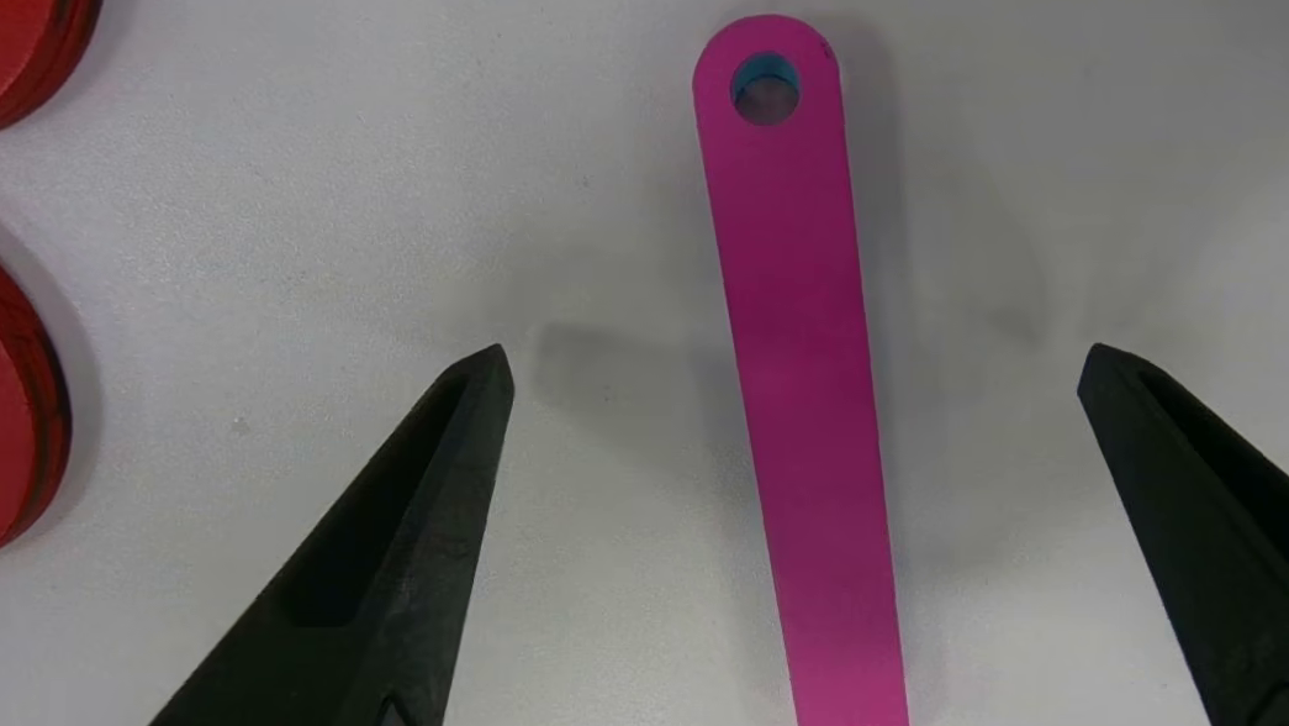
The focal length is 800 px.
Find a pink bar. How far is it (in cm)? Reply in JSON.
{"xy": [780, 193], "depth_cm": 11.1}
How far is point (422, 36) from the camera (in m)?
0.115
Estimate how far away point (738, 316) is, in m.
0.117
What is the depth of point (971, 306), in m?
0.129
